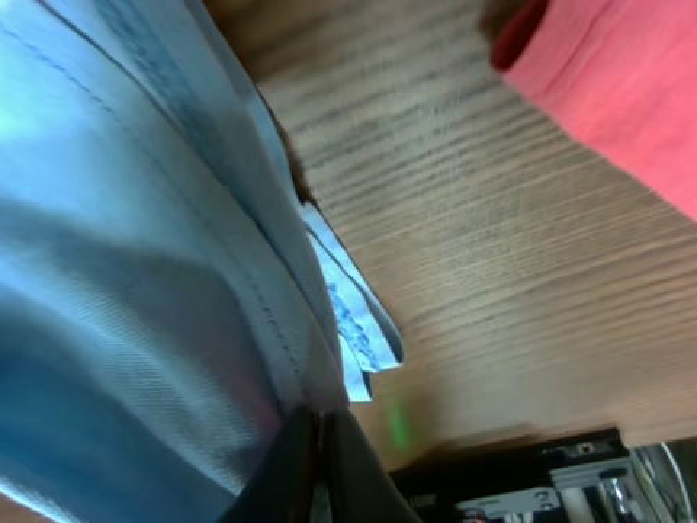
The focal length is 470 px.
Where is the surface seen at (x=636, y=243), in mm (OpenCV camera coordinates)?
(103, -7, 174)

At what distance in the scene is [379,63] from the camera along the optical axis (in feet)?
0.366

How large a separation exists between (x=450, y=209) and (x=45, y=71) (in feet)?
0.377

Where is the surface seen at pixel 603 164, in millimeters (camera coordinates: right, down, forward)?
(75, -29, 143)

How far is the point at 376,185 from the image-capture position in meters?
0.140

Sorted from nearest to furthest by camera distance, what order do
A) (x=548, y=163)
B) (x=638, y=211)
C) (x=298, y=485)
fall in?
1. (x=298, y=485)
2. (x=548, y=163)
3. (x=638, y=211)

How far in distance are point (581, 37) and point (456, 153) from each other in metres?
0.040

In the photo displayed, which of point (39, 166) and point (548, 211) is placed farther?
point (548, 211)

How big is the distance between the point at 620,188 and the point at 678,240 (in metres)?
0.043

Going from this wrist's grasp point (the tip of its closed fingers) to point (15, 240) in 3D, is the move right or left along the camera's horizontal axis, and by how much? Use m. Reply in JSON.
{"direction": "left", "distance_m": 0.083}

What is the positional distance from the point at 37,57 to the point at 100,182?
3.0 cm

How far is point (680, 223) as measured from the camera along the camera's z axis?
167 millimetres

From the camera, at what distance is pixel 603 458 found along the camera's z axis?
31.7 cm

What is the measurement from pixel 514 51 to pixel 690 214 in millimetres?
96

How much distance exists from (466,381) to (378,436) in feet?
0.277

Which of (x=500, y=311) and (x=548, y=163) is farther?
(x=500, y=311)

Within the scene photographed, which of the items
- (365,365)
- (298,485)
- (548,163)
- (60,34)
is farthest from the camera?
(365,365)

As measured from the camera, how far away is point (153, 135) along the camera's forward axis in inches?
4.17

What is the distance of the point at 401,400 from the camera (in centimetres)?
26.2

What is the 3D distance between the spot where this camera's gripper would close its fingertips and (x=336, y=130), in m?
0.075

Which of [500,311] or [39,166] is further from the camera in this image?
[500,311]

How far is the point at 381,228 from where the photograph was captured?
0.155 m

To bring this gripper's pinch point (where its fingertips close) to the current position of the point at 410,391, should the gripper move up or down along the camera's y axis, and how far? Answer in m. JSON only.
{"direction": "down", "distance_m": 0.035}

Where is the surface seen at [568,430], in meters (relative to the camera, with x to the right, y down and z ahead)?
(0.146, 0.112, 0.321)

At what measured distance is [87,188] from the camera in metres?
0.114

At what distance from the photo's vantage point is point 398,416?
0.918 ft

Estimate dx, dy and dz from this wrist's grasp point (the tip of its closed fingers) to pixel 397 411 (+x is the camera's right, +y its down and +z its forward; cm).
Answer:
(3.4, 5.2, 17.9)
